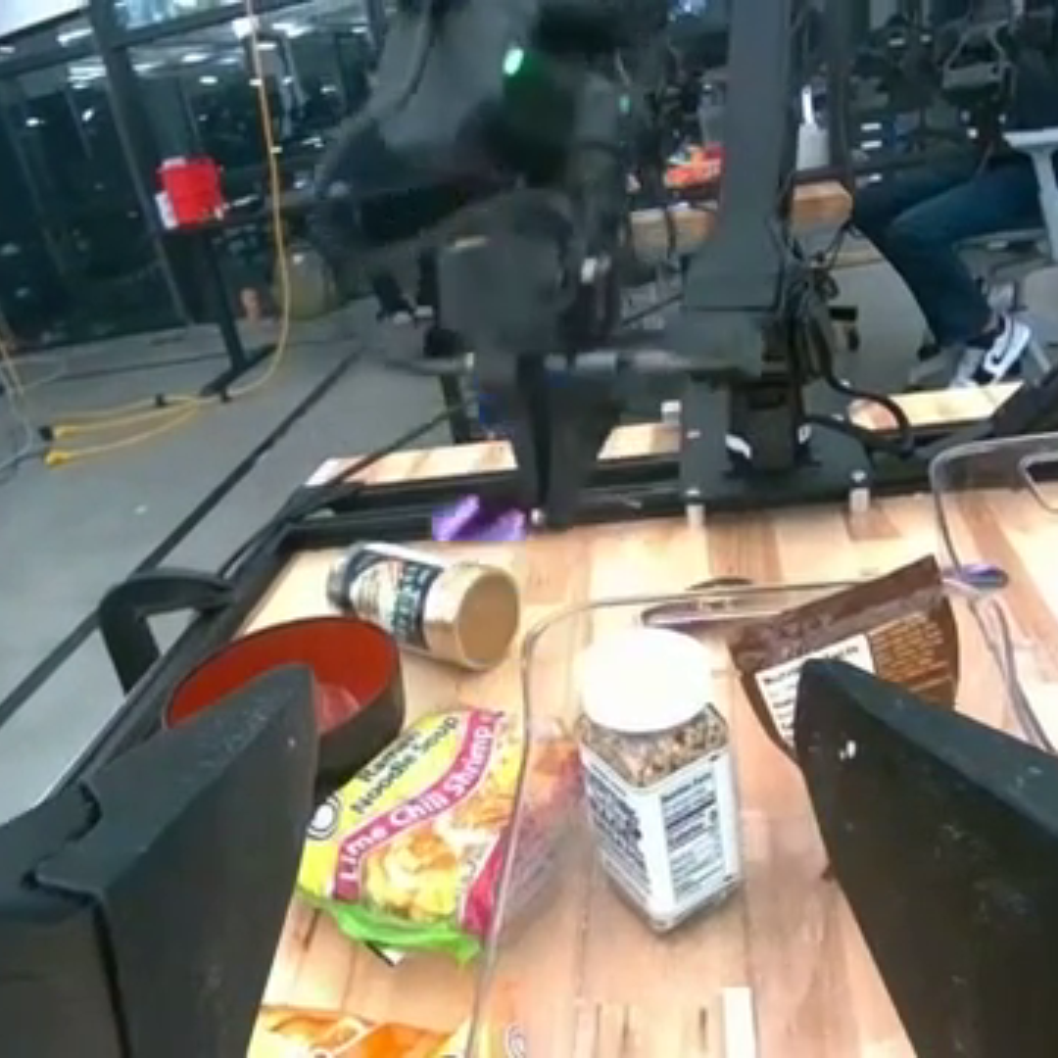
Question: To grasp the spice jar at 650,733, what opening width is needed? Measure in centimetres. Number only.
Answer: 5.4

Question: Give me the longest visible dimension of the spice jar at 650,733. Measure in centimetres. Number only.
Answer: 11.1

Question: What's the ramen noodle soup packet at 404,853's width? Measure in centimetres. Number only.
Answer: 11.2

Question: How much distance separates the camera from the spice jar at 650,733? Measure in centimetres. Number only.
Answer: 32.0

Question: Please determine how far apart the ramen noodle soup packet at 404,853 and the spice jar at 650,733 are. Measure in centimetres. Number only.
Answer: 11.5

